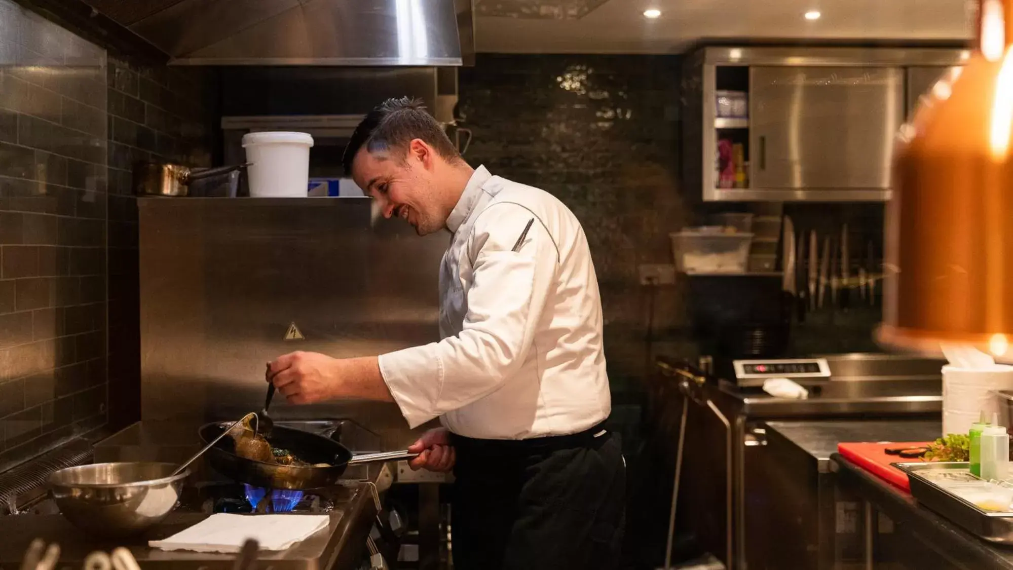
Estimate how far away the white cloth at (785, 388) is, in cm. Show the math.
Opposite edges: (762, 388), (807, 390)
Real size ≈ 17.1 cm
Apparent size = √((807 - 762)² + (390 - 388)²) = 45 px
Focal length ≈ 870 px
Depth = focal length × real size / apparent size = 870 × 17.1 / 45 = 330.6 cm
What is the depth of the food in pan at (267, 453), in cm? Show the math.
Opposite edges: (250, 413), (327, 466)
Real size ≈ 19.7 cm
Apparent size = √((327 - 250)² + (466 - 413)²) = 93 px
Depth = focal length × real size / apparent size = 870 × 19.7 / 93 = 184.3 cm
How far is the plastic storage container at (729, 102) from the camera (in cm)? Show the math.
Opposite edges: (715, 103), (747, 103)
Real size ≈ 14.1 cm
Apparent size = 747 - 715 = 32 px
Depth = focal length × real size / apparent size = 870 × 14.1 / 32 = 383.3 cm
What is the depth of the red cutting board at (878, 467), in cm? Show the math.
Opposite edges: (837, 444), (929, 444)
Real size ≈ 23.8 cm
Apparent size = 929 - 837 = 92 px
Depth = focal length × real size / apparent size = 870 × 23.8 / 92 = 225.1 cm
